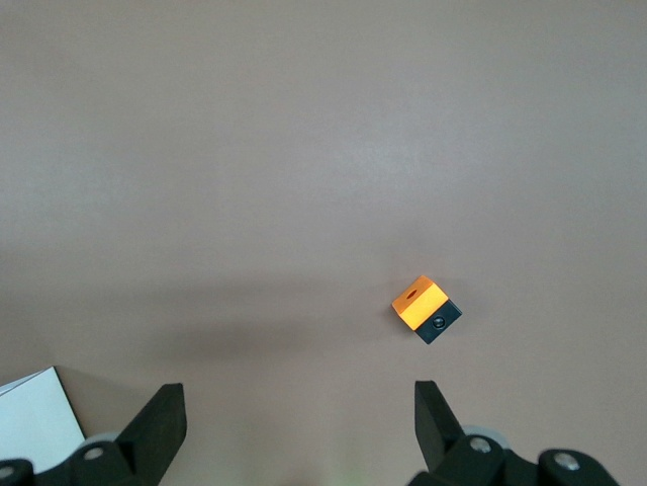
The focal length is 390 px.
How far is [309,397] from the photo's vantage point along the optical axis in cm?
67.1

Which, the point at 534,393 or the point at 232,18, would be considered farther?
the point at 534,393

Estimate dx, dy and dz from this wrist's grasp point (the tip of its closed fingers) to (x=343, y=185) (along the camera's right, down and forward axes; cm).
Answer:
(3.9, -15.5, 47.3)

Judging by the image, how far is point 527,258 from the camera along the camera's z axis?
0.645 m

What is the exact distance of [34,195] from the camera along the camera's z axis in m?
0.641

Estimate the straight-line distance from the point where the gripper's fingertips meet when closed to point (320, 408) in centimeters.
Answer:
55.6

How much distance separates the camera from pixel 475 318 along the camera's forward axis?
2.149ft

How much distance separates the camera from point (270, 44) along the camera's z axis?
616mm

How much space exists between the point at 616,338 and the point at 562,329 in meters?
0.093

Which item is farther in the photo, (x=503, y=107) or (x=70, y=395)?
(x=70, y=395)

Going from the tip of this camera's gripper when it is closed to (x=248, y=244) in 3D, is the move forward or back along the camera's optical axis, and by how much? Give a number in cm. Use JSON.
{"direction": "forward", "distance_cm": 48.3}

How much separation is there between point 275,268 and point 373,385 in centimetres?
26.0

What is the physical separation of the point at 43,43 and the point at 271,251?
49.0 centimetres

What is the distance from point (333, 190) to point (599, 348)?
20.69 inches

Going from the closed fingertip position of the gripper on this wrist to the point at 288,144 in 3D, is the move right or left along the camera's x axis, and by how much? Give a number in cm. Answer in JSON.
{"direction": "left", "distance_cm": 4.9}

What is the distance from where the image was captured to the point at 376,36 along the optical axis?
2.012 ft

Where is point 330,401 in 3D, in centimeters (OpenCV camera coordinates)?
(0.7, 27.0, 67.2)

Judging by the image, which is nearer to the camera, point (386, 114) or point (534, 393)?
point (386, 114)

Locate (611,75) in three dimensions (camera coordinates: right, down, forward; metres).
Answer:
(0.453, -0.269, 0.616)

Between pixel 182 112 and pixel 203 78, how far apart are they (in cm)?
6.4

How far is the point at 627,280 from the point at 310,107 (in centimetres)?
59.7

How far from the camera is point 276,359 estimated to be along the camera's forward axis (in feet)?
2.182

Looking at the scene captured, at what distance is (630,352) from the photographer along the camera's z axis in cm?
65.8

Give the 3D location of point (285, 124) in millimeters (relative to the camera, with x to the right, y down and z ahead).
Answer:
(-65, -193, 628)

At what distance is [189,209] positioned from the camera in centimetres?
64.2
